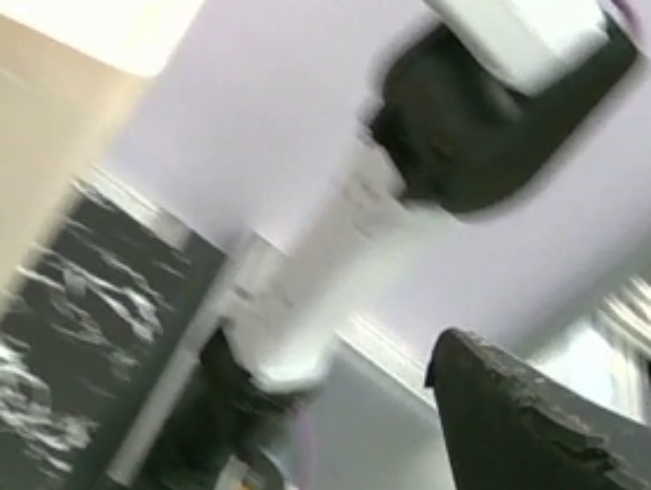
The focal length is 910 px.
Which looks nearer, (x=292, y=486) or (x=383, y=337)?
(x=292, y=486)

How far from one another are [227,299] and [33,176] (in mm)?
341

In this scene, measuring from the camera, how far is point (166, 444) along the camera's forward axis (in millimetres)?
704

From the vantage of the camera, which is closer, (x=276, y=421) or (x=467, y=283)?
(x=276, y=421)

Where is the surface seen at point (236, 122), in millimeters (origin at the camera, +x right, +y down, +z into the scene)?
(-93, -127, 934)

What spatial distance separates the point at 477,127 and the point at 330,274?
15.1cm

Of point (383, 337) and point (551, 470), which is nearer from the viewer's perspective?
point (551, 470)

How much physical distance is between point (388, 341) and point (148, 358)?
1.033 feet

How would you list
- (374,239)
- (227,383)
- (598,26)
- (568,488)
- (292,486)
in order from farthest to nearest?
(292,486), (227,383), (374,239), (598,26), (568,488)

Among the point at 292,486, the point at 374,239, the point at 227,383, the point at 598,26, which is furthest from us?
the point at 292,486

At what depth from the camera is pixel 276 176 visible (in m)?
0.960

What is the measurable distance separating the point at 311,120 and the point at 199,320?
232 millimetres

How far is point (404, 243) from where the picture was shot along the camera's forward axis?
21.42 inches

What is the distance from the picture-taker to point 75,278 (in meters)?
0.789

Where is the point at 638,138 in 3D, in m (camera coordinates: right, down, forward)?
(0.277, -0.096, 0.848)

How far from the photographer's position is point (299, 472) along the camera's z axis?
2.648 feet

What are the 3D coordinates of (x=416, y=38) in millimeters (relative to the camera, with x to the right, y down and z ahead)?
(48, -112, 496)

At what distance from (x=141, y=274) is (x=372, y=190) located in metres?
0.377

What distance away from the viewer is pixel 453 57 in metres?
0.473

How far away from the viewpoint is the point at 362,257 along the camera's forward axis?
0.555 m

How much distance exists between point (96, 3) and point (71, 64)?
0.119 m

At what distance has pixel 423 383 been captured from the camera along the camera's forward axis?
3.256 ft

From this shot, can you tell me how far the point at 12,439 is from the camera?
0.647 metres
